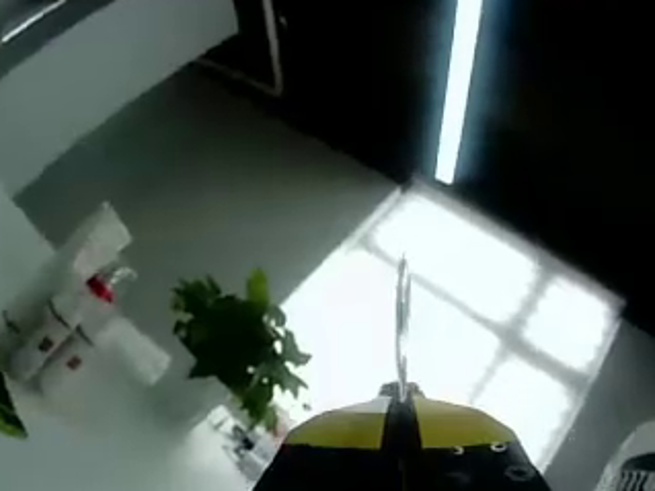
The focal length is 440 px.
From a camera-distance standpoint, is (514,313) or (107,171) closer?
(514,313)

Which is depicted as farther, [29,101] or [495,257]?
[495,257]

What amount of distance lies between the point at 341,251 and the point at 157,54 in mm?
1786

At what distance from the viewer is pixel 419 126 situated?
2.800 metres

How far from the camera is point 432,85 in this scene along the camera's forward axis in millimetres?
2479

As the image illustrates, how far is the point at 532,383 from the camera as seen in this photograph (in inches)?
88.41

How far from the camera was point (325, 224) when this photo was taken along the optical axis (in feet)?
8.868

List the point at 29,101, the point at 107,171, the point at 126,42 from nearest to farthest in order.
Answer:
the point at 29,101, the point at 126,42, the point at 107,171

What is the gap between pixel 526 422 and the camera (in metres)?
2.129

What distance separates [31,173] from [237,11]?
6.365 ft

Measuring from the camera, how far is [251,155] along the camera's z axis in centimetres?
295.0

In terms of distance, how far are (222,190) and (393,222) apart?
3.721ft

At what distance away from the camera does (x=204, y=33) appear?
2.730 m

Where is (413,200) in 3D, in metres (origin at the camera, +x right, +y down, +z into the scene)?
(0.567, -0.296, 2.822)

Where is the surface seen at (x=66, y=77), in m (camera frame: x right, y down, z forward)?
(-1.609, -0.938, 2.134)

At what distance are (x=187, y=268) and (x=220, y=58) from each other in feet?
6.588

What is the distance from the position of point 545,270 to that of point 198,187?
2361mm

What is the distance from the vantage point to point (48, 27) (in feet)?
6.420

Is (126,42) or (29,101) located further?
(126,42)

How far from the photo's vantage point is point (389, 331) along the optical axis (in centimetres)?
241.7

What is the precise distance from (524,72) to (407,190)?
1.109 metres

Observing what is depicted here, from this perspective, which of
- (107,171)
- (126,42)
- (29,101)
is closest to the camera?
(29,101)

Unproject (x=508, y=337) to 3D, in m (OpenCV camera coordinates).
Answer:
(1.049, 0.569, 2.384)
